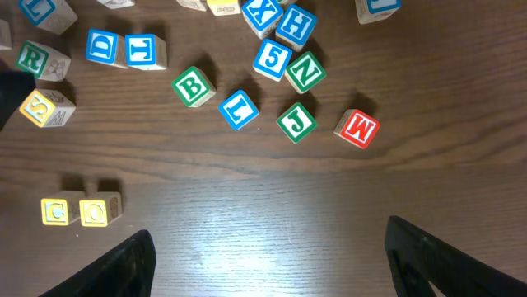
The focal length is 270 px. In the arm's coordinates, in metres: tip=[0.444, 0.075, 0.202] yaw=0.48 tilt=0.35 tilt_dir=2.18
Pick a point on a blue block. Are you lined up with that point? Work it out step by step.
Blue block: pixel (239, 110)
Spot straight below the gripper: (270, 163)
Error right in the image ≈ -0.031 m
Error up in the image ≈ 0.058 m
Image right, in the arm's axes = (cos(yaw), sin(yaw)) = (cos(0.48), sin(0.48)) = (0.887, 0.462)
Image up, in the arm's axes = (-sin(yaw), cos(yaw)) = (-0.462, 0.887)
Move = error right × image right + error up × image up = -0.031 × (0.887, 0.462) + 0.058 × (-0.462, 0.887) = (-0.054, 0.037) m
New position = tip + move = (0.444, 0.075) + (-0.054, 0.037) = (0.390, 0.112) m
Distance to move = √((-0.054)² + 0.037²) = 0.065 m
Lined up (within 0.02 m)? 0.065 ≥ 0.02, so no
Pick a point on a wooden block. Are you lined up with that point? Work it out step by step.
Wooden block: pixel (46, 107)
Spot straight below the gripper: (270, 163)
Error right in the image ≈ -0.234 m
Error up in the image ≈ 0.061 m
Image right, in the arm's axes = (cos(yaw), sin(yaw)) = (cos(0.48), sin(0.48)) = (0.887, 0.462)
Image up, in the arm's axes = (-sin(yaw), cos(yaw)) = (-0.462, 0.887)
Move = error right × image right + error up × image up = -0.234 × (0.887, 0.462) + 0.061 × (-0.462, 0.887) = (-0.236, -0.054) m
New position = tip + move = (0.444, 0.075) + (-0.236, -0.054) = (0.208, 0.021) m
Distance to move = √((-0.236)² + (-0.054)²) = 0.242 m
Lined up (within 0.02 m)? 0.242 ≥ 0.02, so no
